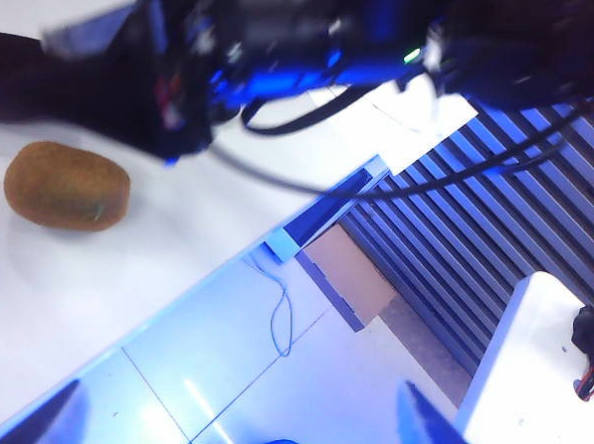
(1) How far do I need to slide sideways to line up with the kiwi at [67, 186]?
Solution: Estimate: 4.6 inches left.
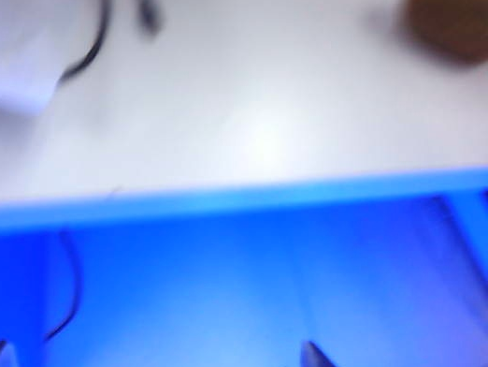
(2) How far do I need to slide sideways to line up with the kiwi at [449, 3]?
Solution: Estimate: 6.0 inches right.
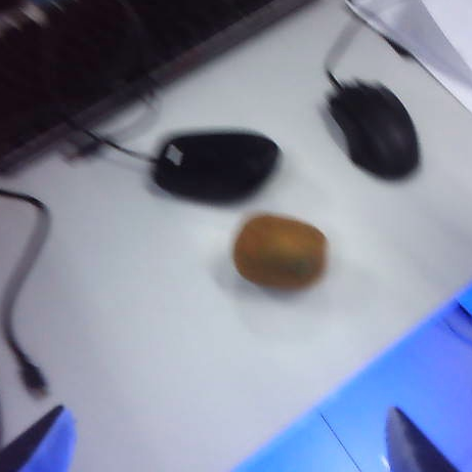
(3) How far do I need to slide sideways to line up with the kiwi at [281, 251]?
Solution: Estimate: 0.5 inches right.
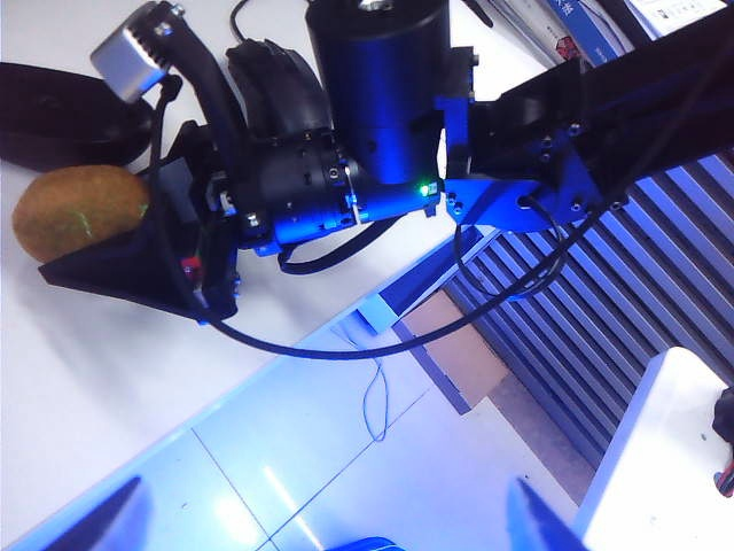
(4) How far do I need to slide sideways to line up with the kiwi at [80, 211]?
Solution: Estimate: 5.3 inches left.
